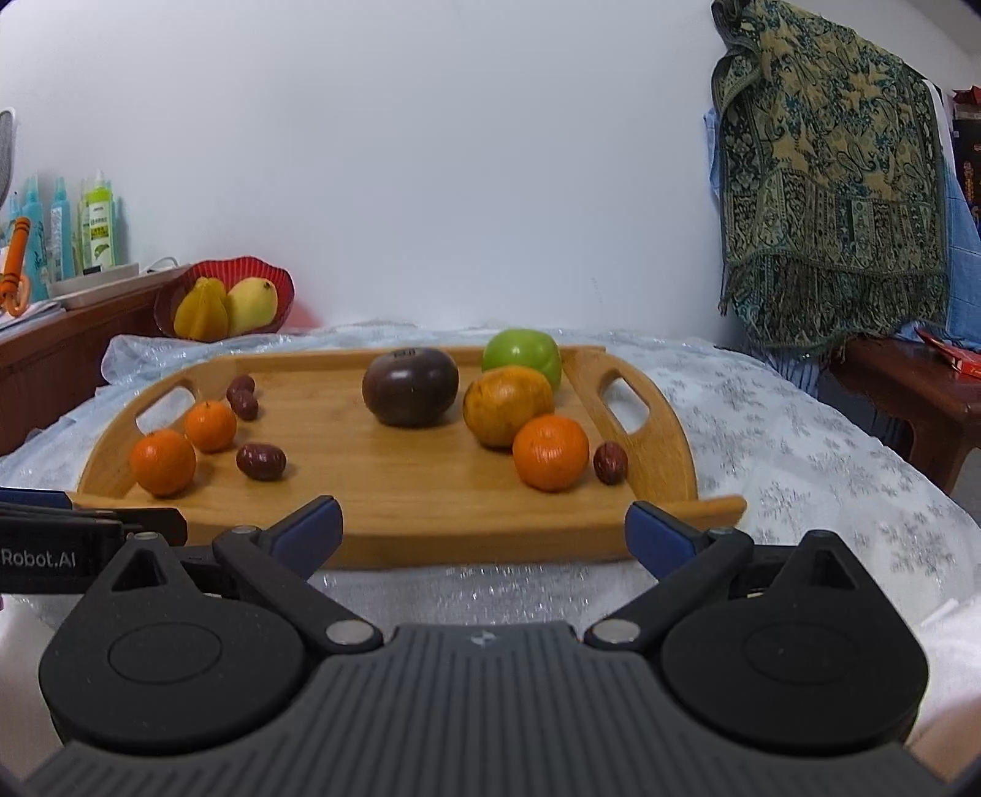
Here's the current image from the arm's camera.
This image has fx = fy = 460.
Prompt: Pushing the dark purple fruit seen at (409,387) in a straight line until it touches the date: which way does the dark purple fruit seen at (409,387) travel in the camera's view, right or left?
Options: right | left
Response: right

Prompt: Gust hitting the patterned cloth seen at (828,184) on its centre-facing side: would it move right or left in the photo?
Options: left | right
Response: right

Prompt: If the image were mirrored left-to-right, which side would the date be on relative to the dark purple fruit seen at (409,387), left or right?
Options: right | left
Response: left

